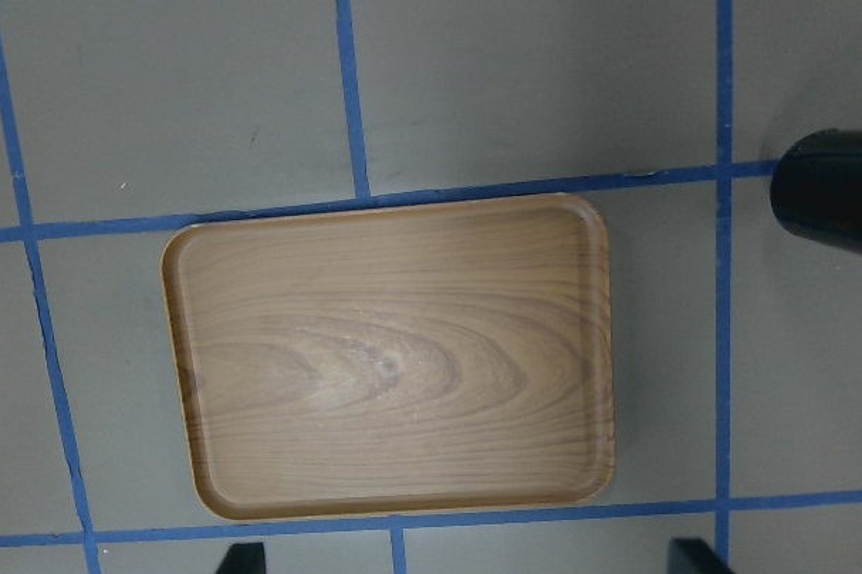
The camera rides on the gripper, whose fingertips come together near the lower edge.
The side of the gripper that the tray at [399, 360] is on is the left.
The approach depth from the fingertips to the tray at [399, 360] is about 0.312 m.
